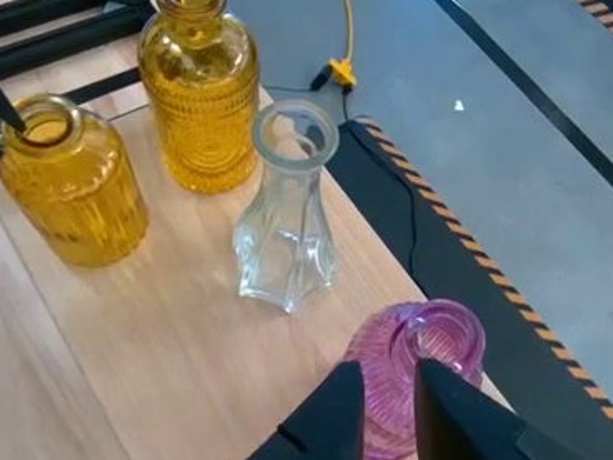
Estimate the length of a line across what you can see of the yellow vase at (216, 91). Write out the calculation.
True size ≈ 5.8 cm
Edges: (147, 91), (257, 91)
Size in the image = 257 - 147 = 110 px
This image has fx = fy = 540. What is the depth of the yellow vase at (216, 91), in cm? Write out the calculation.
Depth = focal length * true size / size in the image = 540 * 5.8 / 110 = 28.5 cm
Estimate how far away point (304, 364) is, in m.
0.316
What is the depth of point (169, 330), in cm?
31.3
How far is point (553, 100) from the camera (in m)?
1.837
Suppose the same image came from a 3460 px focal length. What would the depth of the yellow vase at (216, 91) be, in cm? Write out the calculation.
Depth = focal length * true size / size in the image = 3460 * 5.8 / 110 = 182.4 cm
